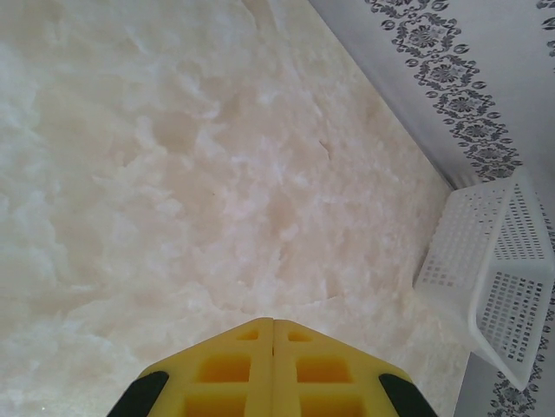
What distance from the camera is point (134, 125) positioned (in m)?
0.254

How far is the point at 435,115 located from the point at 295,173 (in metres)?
0.256

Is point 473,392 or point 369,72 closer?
point 369,72

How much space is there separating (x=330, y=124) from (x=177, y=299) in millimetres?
247

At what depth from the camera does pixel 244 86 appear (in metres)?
0.311

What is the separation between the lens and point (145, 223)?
26.5 cm

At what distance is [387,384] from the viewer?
0.061 metres

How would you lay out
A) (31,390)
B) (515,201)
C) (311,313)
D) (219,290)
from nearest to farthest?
(31,390)
(219,290)
(311,313)
(515,201)

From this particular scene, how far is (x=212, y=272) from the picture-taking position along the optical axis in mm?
306

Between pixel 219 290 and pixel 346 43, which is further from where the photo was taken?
pixel 346 43

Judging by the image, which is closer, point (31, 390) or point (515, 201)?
point (31, 390)

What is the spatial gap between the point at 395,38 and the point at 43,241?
1.296 ft

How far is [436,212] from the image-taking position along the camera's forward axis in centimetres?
56.5

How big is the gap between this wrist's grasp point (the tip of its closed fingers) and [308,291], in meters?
0.300

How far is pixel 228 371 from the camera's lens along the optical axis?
2.92 inches

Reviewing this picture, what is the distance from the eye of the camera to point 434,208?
0.559 metres

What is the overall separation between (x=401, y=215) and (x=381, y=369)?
46.1 centimetres

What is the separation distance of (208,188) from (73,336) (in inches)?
5.91

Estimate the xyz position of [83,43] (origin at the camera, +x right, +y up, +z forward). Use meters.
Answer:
(-0.127, 0.114, 0.229)

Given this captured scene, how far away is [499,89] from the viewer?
0.393 metres

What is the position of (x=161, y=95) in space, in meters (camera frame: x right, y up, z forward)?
(-0.086, 0.090, 0.265)

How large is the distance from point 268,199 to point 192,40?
6.09 inches

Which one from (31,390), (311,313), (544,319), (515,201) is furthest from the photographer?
(544,319)

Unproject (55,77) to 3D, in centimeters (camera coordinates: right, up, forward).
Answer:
(-14.1, 8.7, 22.1)

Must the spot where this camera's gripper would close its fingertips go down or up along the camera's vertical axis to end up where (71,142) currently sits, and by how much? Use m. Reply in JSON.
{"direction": "up", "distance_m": 0.081}

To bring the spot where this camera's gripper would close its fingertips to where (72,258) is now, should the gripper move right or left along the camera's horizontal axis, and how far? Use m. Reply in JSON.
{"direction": "left", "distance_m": 0.139}

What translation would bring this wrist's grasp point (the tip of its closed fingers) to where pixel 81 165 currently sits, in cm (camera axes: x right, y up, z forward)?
(-13.2, 6.6, 14.0)
